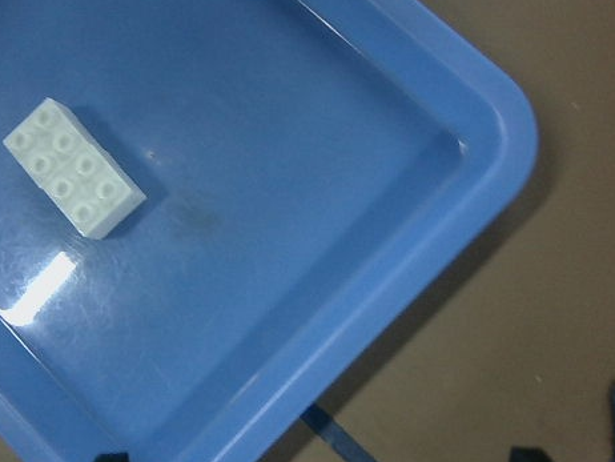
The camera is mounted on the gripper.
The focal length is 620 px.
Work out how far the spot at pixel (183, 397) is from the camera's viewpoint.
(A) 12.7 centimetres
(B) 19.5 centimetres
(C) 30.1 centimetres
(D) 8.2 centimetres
C
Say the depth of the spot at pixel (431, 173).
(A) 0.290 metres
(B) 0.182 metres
A
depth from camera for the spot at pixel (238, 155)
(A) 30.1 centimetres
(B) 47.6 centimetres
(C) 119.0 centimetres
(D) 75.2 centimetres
A
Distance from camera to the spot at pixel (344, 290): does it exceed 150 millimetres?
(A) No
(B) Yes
B
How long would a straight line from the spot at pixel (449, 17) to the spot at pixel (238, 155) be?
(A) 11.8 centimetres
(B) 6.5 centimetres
A
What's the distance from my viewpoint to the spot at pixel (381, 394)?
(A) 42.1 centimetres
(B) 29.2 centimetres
B
